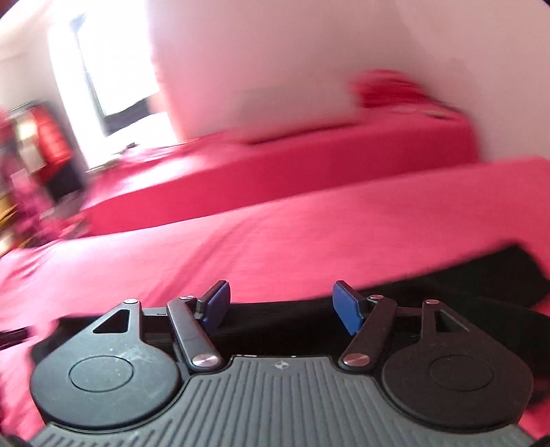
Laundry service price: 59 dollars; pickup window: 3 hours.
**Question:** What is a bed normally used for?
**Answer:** It is used for sleeping or resting on.

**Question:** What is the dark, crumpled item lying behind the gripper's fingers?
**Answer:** It looks like a piece of dark cloth or clothing.

**Question:** Give an estimate of the distance between the spot at <447, 285> and the surface at <139, 179>. Round it.
**Answer:** 132 cm.

**Question:** Find the difference in distance from the camera, the surface at <259, 117> versus the surface at <118, 298>. Round it.
**Answer:** 49 cm.

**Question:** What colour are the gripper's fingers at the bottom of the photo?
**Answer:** Dark grey or black.

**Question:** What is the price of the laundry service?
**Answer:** 59 dollars.

